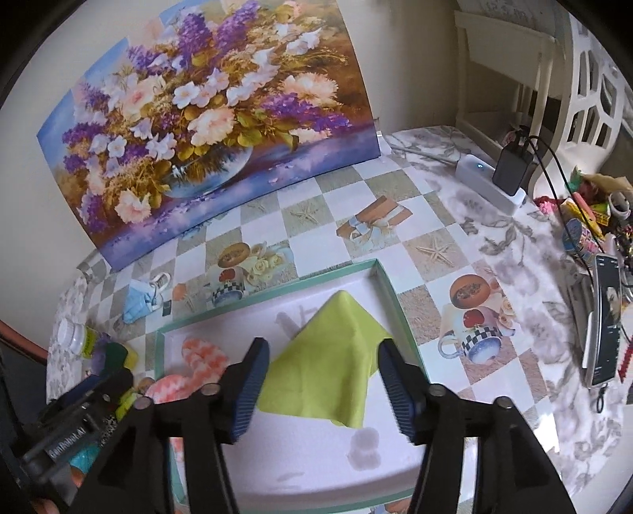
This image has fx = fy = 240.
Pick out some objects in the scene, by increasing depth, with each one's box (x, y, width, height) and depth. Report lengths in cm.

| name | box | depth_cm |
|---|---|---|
| white tray | [156, 261, 268, 251] | 18.9 |
| green cloth | [258, 291, 132, 138] | 21.7 |
| white power strip | [455, 154, 71, 62] | 28.5 |
| blue face mask | [122, 273, 49, 51] | 29.4 |

